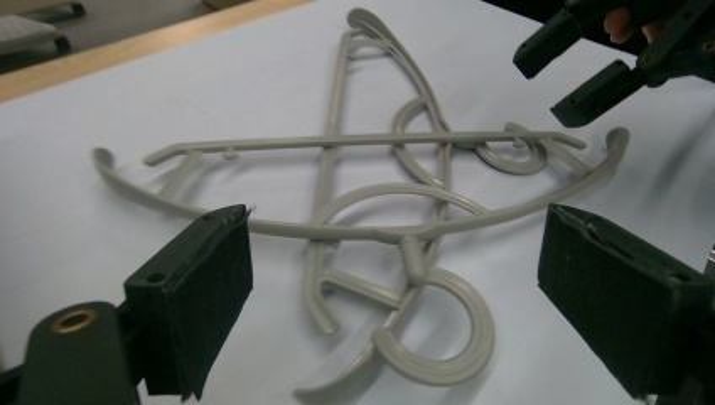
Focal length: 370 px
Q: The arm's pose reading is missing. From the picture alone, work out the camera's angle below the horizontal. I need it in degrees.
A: 50°.
